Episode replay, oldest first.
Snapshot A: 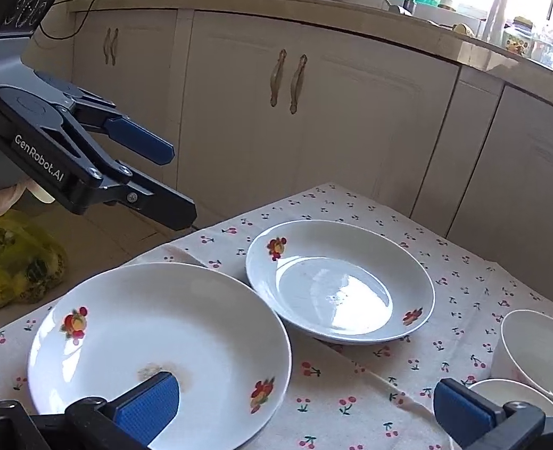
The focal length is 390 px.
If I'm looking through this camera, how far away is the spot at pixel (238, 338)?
29.1 cm

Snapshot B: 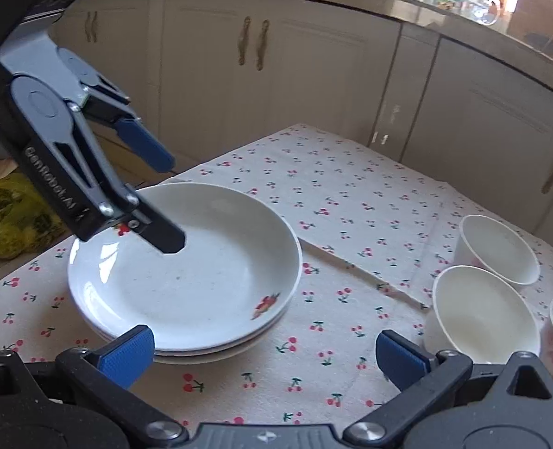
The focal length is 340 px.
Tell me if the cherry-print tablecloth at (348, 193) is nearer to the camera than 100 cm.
yep

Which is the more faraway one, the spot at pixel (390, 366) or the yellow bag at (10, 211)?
the yellow bag at (10, 211)

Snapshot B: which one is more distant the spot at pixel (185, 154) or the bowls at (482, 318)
the spot at pixel (185, 154)

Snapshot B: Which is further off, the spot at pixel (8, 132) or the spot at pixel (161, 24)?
the spot at pixel (161, 24)

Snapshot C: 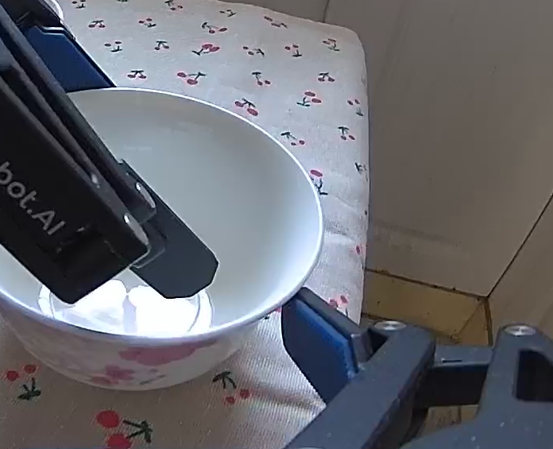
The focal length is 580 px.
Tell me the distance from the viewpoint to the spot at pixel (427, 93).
69.7 cm

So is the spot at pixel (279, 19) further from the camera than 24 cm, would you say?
yep

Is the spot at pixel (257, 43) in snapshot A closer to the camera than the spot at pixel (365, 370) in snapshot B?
nope

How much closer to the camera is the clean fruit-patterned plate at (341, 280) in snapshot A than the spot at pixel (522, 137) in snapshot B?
18.8 cm

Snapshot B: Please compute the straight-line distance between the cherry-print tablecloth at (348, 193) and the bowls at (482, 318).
23.6 cm

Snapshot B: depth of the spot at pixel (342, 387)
22.5 cm

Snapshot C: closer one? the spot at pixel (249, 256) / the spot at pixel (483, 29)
the spot at pixel (249, 256)

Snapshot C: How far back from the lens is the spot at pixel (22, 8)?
17.2 cm

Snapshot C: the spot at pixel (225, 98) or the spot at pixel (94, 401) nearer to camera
the spot at pixel (94, 401)

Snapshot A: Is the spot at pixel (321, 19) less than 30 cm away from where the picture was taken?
nope

